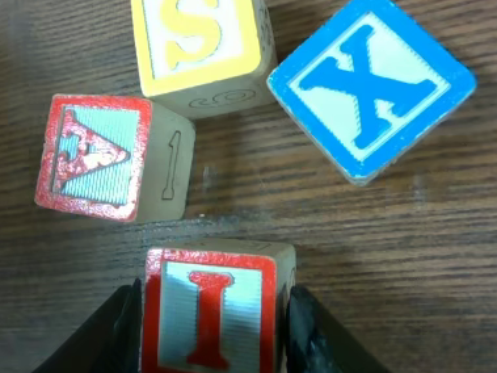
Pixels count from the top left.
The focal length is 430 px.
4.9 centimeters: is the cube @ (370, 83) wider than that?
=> No.
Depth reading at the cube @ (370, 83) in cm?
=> 8.5 centimeters.
